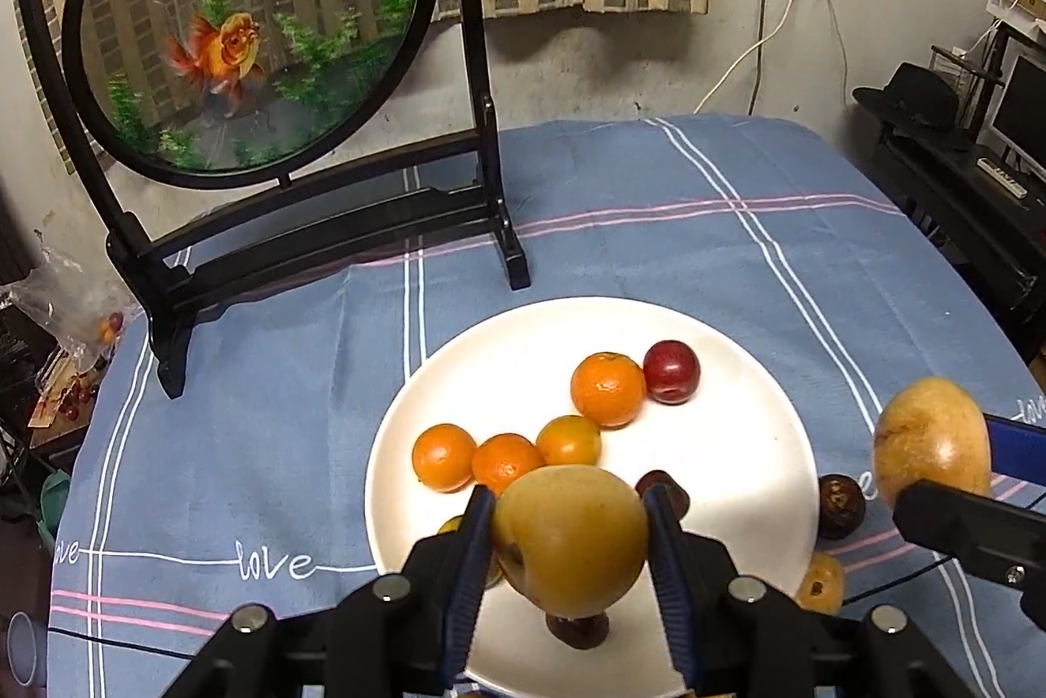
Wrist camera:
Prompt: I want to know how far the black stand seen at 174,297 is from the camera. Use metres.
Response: It's 0.35 m away.

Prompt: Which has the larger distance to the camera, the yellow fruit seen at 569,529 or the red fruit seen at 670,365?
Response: The red fruit is farther.

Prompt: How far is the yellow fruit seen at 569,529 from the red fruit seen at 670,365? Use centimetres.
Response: Estimated: 21 cm.

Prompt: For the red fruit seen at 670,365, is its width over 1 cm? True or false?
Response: True

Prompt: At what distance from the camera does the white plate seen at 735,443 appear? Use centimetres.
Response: 29 cm from the camera.

